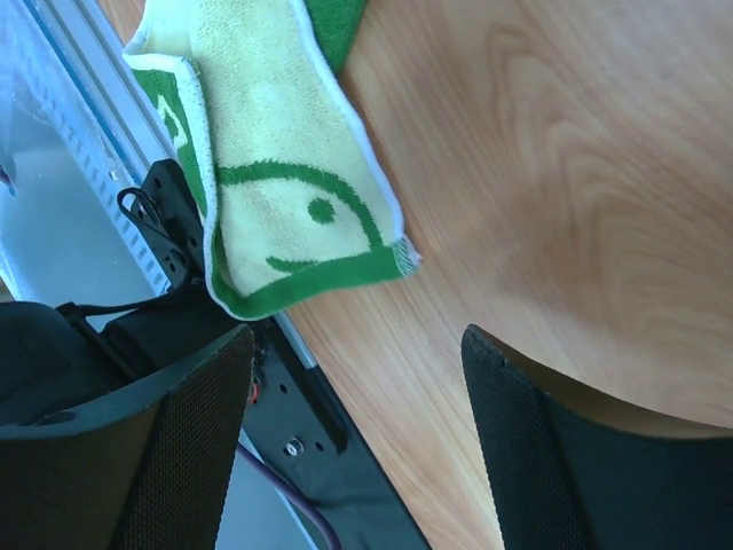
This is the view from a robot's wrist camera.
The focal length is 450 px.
Query: What forward advance puts the fingertips level with the pale yellow underside at pixel 275,125? Tell me briefly.
Result: Roughly 85 mm.
Query: Quick one: lateral offset from the jaws to the pale yellow underside at pixel 275,125? Tell me briefly.
Result: For the pale yellow underside at pixel 275,125: 35 mm left.
